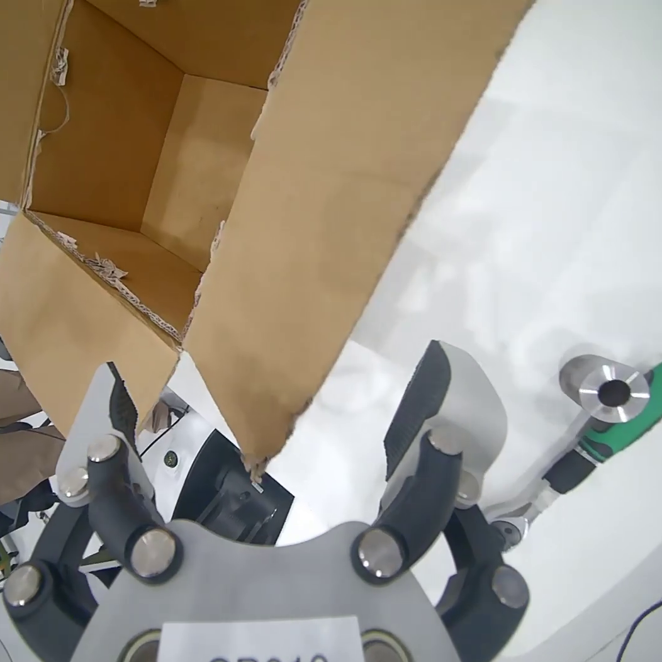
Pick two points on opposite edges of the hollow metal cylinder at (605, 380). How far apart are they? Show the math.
Actual span ≈ 3.8 cm
Endpoints: (593, 417), (613, 360)
Span in pixels = √((613 - 593)² + (417 - 360)²) = 60 px
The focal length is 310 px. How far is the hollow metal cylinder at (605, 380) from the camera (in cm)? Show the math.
Distance from the camera = focal length · actual span / span in pixels = 310 · 3.8 / 60 = 19.6 cm
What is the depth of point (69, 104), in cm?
33.3
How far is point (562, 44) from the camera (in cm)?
20.4
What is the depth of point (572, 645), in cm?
23.9
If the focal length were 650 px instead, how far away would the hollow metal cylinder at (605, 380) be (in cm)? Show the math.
Distance from the camera = focal length · actual span / span in pixels = 650 · 3.8 / 60 = 41.2 cm
